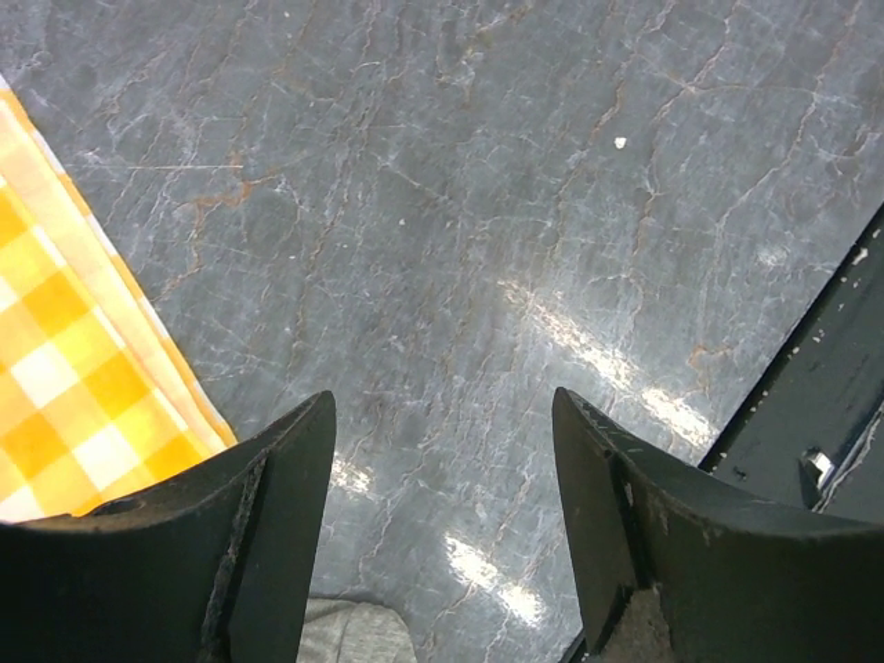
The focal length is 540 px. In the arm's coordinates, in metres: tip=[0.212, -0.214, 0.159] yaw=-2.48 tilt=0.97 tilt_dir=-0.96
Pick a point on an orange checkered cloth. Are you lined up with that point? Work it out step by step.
Orange checkered cloth: at (105, 410)
Where the gripper would land if lowered vertically: (430, 392)
Error right in the picture: about -0.167 m
Error up in the picture: about -0.008 m
Picture right, in the arm's axes = (cos(yaw), sin(yaw)) = (cos(-2.48), sin(-2.48)) = (-0.789, -0.614)
Picture up, in the arm's axes = (-sin(yaw), cos(yaw)) = (0.614, -0.789)
Move = error right * picture right + error up * picture up = -0.167 * (-0.789, -0.614) + (-0.008) * (0.614, -0.789) = (0.127, 0.109) m
New position = tip + move = (0.212, -0.214) + (0.127, 0.109) = (0.339, -0.105) m
Distance to move = sqrt(0.127^2 + 0.109^2) = 0.167 m
Lined up (within 0.02 m)? 0.167 >= 0.02, so no
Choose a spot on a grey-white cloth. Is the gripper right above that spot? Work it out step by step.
Grey-white cloth: at (346, 631)
Where the gripper would land if lowered vertically: (430, 392)
Error right in the picture: about -0.043 m
Error up in the picture: about -0.117 m
Picture right, in the arm's axes = (cos(yaw), sin(yaw)) = (cos(-2.48), sin(-2.48)) = (-0.789, -0.614)
Picture up, in the arm's axes = (-sin(yaw), cos(yaw)) = (0.614, -0.789)
Move = error right * picture right + error up * picture up = -0.043 * (-0.789, -0.614) + (-0.117) * (0.614, -0.789) = (-0.038, 0.119) m
New position = tip + move = (0.212, -0.214) + (-0.038, 0.119) = (0.174, -0.095) m
Distance to move = sqrt((-0.038)^2 + 0.119^2) = 0.125 m
Lined up (within 0.02 m)? 0.125 >= 0.02, so no
